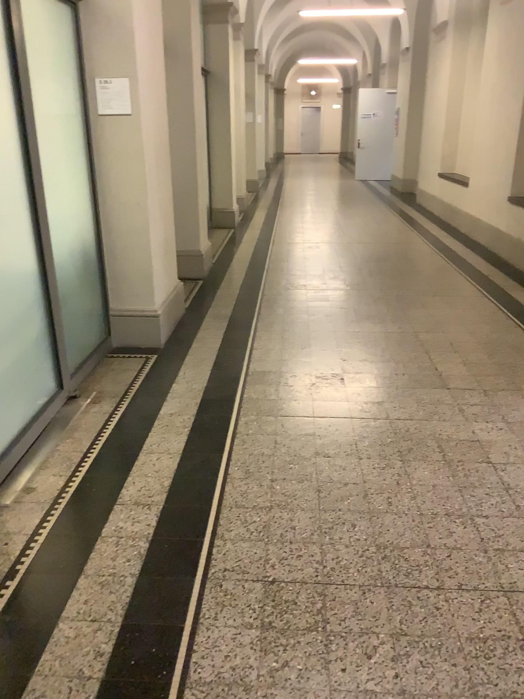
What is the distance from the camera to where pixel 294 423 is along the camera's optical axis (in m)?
3.03

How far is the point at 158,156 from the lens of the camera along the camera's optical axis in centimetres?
384

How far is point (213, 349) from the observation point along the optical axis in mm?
4016

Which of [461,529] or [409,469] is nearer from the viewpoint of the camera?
[461,529]

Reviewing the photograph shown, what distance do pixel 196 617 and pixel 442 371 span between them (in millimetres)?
2379

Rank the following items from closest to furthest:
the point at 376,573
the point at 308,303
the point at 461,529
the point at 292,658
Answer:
the point at 292,658 < the point at 376,573 < the point at 461,529 < the point at 308,303

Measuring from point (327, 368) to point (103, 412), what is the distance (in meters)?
1.41

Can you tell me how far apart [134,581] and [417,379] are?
7.17 ft

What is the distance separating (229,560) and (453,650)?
2.57ft

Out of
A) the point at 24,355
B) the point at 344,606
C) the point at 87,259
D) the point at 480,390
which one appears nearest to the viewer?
the point at 344,606

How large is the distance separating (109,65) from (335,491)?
2.85m

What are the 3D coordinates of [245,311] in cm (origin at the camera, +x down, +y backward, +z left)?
(-25, -479, 13)

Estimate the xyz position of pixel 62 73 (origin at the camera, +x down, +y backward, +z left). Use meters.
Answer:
(-1.48, -3.21, 1.09)

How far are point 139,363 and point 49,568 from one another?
1891mm

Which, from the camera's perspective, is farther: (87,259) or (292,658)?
(87,259)

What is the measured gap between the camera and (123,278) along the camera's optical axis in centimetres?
400

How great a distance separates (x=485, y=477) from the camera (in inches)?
101

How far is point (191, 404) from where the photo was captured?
128 inches

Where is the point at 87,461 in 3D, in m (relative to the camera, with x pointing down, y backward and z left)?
(0.55, -2.68, 0.80)

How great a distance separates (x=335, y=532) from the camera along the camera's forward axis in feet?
7.29

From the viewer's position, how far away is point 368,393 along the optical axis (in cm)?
337

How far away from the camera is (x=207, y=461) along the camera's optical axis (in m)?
2.70

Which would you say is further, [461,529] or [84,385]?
[84,385]
